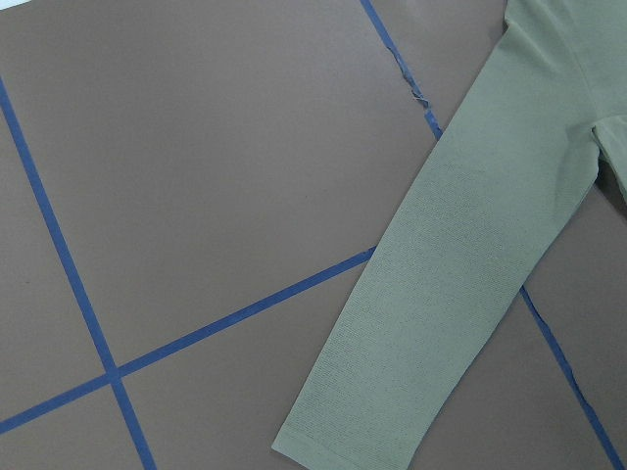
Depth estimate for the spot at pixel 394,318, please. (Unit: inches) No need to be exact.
Approx. 18 in.
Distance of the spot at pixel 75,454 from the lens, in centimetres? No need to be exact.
Approx. 40 cm.
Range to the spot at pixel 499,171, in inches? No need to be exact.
Approx. 20 in.
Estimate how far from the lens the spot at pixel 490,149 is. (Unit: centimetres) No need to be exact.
Approx. 50 cm.
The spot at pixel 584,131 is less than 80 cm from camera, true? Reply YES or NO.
YES.
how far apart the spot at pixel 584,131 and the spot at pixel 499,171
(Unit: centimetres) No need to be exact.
Approx. 12 cm.
